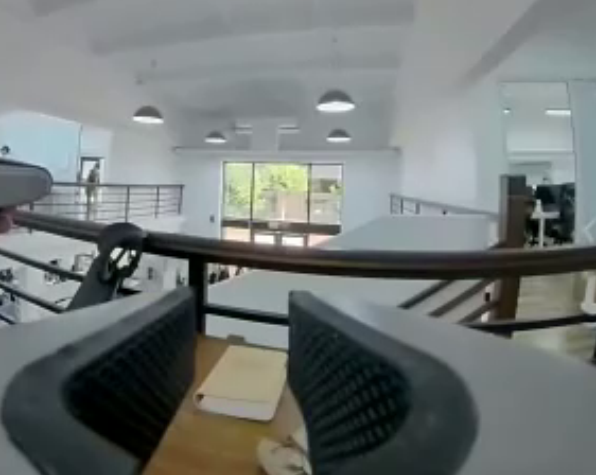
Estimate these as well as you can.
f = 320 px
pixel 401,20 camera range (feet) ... 12
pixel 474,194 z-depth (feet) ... 10
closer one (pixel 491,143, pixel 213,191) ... pixel 491,143
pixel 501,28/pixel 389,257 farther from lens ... pixel 501,28
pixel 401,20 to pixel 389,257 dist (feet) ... 14
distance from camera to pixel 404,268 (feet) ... 3
